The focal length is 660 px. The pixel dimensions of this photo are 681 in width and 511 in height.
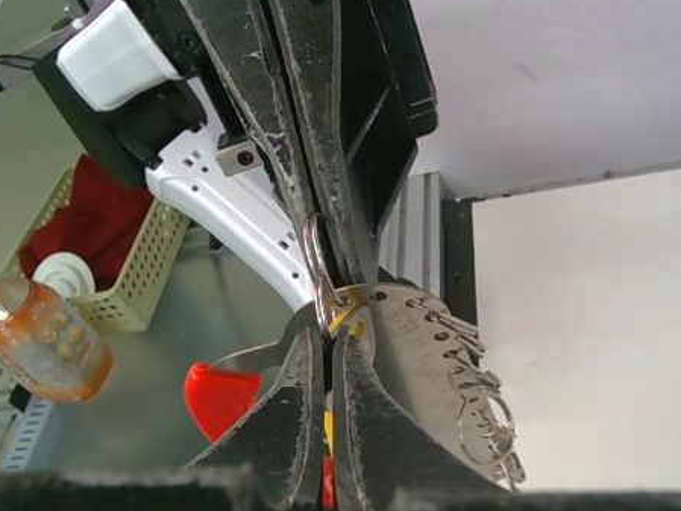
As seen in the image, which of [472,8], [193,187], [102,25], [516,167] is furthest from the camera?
[516,167]

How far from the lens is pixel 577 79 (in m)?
0.715

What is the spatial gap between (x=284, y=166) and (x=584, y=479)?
1.513 feet

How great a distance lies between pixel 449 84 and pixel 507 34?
8.2 centimetres

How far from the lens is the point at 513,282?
2.227 feet

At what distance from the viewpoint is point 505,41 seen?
0.693 meters

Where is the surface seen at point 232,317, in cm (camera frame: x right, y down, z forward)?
(-12.6, 7.3, 76.7)

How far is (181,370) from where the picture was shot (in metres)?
0.734

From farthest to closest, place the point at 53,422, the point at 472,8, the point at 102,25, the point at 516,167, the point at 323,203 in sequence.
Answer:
the point at 516,167
the point at 53,422
the point at 472,8
the point at 102,25
the point at 323,203

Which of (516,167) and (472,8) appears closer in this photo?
(472,8)

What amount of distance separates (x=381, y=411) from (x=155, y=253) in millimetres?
766

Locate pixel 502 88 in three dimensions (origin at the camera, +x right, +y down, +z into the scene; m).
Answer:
(0.181, -0.185, 0.733)

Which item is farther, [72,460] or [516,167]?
[516,167]

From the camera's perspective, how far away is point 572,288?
0.649 m

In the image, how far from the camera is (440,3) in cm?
66.9

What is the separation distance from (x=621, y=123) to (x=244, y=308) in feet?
1.582

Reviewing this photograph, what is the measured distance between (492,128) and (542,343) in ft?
0.916

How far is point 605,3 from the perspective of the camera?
65.1 centimetres

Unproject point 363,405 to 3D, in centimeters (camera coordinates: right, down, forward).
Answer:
(0.3, 2.3, 9.8)

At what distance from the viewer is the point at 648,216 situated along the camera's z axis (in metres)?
0.679

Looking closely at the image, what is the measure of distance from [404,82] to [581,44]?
0.560m

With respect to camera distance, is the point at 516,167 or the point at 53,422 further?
the point at 516,167

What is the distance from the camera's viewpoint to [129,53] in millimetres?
418
